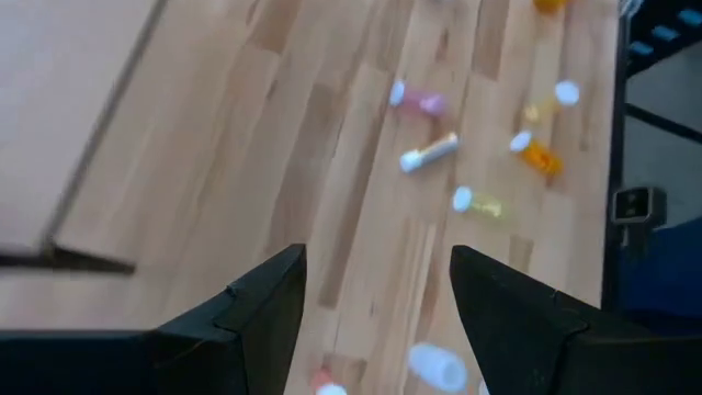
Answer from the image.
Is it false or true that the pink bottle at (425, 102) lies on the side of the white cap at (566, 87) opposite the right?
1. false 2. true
2. true
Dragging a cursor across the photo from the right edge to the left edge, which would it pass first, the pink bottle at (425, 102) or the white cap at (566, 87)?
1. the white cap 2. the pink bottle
1. the white cap
